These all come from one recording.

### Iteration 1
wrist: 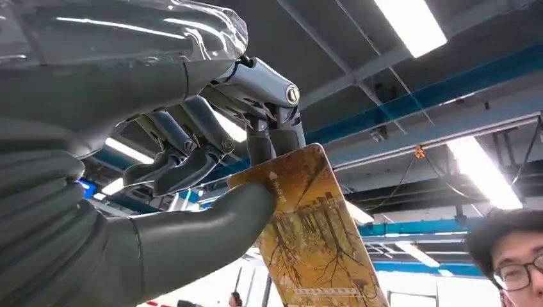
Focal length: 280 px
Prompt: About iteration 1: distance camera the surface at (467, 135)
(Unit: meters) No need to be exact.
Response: The camera is 1.9 m from the surface at (467, 135).


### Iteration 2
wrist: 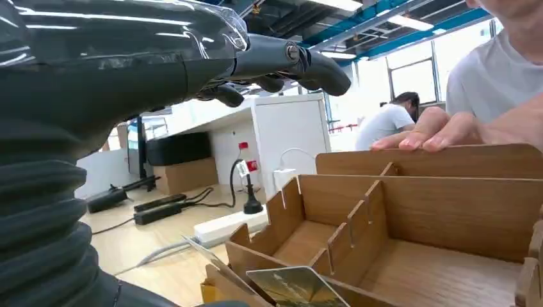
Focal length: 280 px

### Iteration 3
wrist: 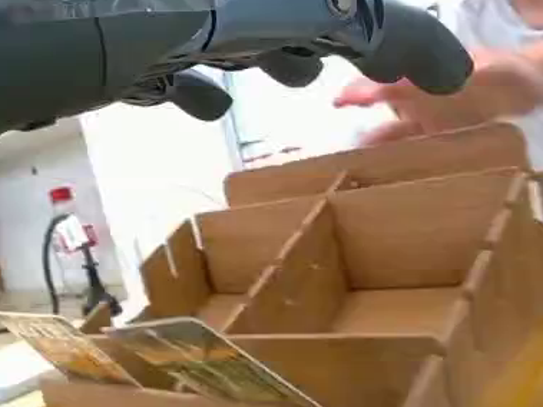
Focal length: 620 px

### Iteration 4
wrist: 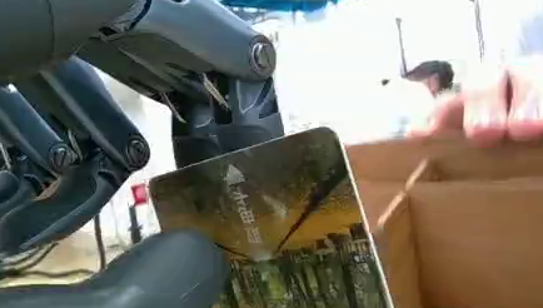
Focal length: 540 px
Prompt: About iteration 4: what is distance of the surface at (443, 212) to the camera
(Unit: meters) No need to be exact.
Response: Estimated at 0.2 m.

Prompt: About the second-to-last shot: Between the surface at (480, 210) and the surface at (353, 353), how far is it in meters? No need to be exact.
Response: They're about 0.1 m apart.

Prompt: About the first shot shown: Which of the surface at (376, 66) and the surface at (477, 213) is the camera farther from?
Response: The farther one is the surface at (477, 213).

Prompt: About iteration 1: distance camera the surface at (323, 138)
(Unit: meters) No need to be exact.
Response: 2.7 m from the camera.

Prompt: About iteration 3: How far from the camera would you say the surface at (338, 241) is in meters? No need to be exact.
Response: Estimated at 0.3 m.

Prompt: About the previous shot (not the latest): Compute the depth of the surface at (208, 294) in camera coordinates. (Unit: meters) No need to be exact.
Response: Depth: 0.4 m.

